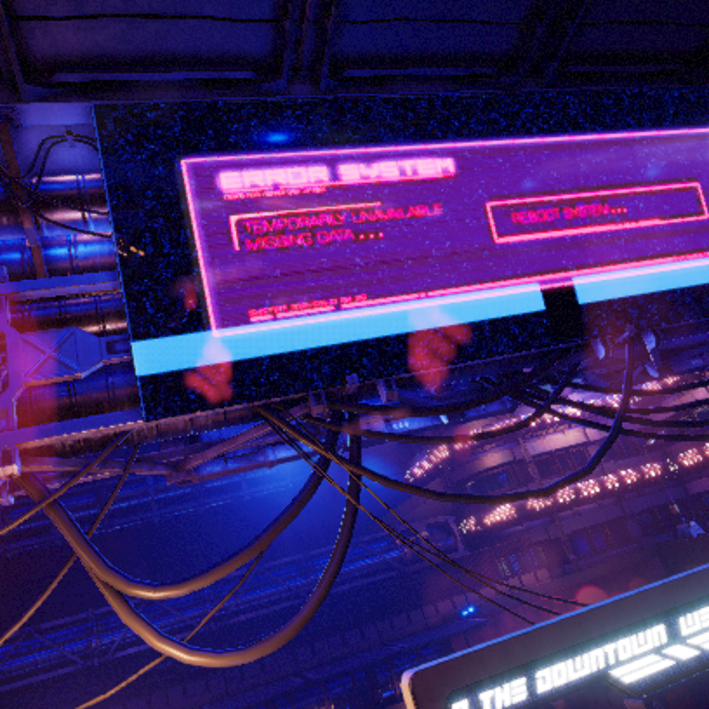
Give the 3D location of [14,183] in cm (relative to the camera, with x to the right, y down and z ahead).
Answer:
(-479, -240, 744)

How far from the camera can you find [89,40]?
7237 millimetres

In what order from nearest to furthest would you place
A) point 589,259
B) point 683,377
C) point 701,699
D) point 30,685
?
point 701,699 < point 589,259 < point 30,685 < point 683,377

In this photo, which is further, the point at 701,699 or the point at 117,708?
the point at 117,708

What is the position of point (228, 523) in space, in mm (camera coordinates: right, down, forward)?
(-11510, 15259, 49058)

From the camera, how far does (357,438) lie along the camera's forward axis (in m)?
8.56

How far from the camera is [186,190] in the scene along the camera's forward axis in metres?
7.51

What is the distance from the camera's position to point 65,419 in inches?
283

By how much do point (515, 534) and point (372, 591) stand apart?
9.06 meters

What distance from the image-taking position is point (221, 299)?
7418mm

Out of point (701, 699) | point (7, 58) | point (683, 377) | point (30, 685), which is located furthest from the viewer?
point (683, 377)

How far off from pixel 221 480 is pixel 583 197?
86.0 ft

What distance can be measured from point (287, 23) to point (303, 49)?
81cm

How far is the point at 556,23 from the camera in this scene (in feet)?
32.1

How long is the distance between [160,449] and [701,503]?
37.3m

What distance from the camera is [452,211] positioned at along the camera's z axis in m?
8.91

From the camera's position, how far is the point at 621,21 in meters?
10.2

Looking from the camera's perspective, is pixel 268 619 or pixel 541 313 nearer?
pixel 541 313

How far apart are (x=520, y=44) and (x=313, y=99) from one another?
12.9 feet

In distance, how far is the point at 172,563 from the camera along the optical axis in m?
46.3

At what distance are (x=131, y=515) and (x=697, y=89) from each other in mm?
29830

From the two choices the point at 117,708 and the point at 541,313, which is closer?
the point at 541,313

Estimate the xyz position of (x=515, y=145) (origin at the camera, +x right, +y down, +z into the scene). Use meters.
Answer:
(2.62, -3.48, 9.55)
